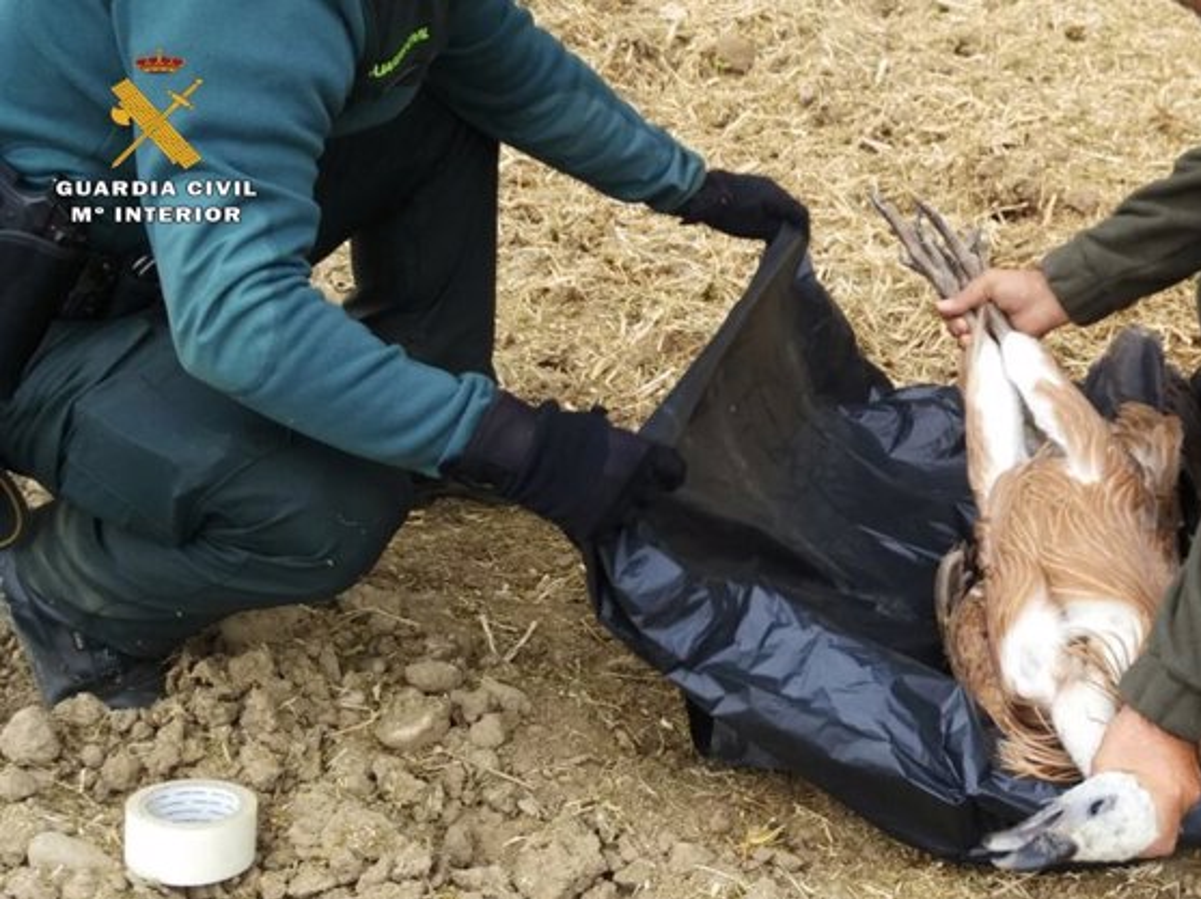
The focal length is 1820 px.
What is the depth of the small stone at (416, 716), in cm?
262.7
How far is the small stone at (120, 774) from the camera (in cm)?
249.0
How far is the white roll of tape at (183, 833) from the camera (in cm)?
229.1
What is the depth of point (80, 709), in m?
2.590
